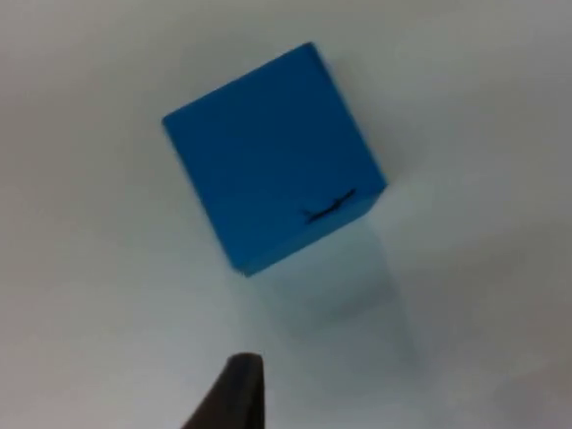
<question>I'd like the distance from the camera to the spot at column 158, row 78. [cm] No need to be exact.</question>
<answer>23</answer>
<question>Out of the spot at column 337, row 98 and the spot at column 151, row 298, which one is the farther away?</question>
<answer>spot at column 151, row 298</answer>
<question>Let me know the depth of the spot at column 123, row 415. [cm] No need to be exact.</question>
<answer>21</answer>
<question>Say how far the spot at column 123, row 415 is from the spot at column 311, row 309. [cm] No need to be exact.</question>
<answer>7</answer>
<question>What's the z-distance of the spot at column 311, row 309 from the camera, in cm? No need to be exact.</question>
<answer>21</answer>
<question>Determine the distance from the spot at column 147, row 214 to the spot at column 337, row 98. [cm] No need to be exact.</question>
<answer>9</answer>
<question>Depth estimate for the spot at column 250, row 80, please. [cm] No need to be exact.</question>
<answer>17</answer>
